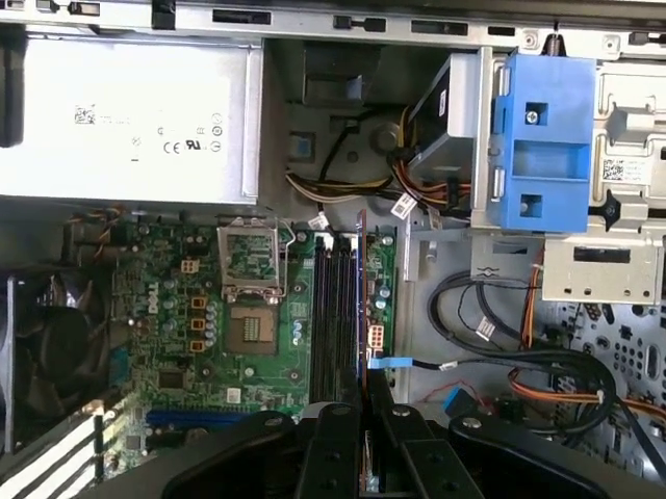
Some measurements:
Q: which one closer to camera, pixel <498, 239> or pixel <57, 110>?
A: pixel <57, 110>
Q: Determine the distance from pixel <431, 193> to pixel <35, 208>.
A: 26.6 centimeters
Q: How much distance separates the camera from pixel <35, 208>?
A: 23.8 centimeters
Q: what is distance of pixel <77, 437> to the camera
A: 31.9 centimeters
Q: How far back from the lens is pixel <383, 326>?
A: 34.7 centimeters
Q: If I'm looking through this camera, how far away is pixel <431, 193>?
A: 32.4 centimeters
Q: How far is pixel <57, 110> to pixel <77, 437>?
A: 25.4 centimeters
